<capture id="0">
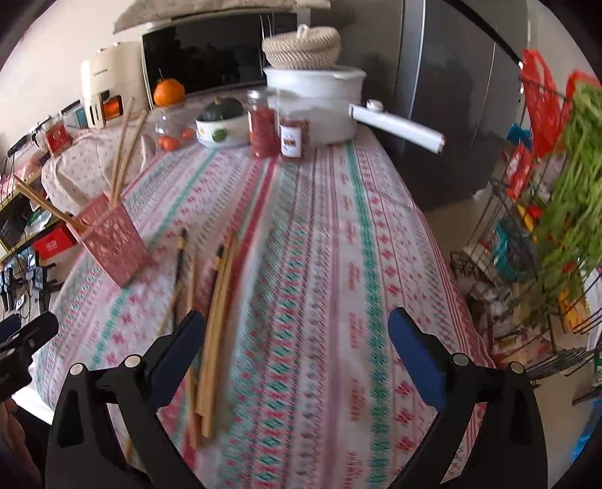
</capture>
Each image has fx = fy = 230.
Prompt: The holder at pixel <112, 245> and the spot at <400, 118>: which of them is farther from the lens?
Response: The spot at <400, 118>.

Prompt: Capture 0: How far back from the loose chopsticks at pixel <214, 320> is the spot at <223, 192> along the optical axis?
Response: About 16.2 centimeters.

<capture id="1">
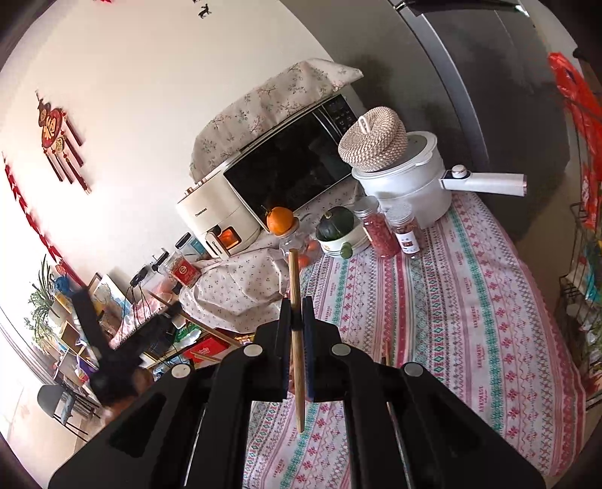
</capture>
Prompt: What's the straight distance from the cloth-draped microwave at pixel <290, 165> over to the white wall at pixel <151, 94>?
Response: About 82.1 centimeters.

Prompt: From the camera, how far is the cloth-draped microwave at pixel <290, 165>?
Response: About 69.0 centimeters.

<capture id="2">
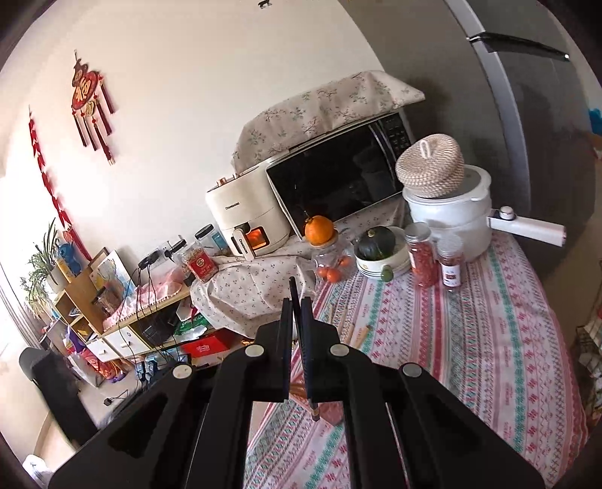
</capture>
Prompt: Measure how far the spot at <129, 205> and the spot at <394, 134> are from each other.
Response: About 127.0 centimeters.

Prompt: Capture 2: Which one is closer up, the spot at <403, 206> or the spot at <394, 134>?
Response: The spot at <394, 134>.

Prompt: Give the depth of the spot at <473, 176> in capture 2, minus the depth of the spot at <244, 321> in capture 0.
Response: 19.3 centimeters.

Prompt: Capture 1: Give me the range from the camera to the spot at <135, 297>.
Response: About 108.7 centimeters.

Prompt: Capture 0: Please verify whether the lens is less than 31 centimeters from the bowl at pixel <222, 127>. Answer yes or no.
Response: No.

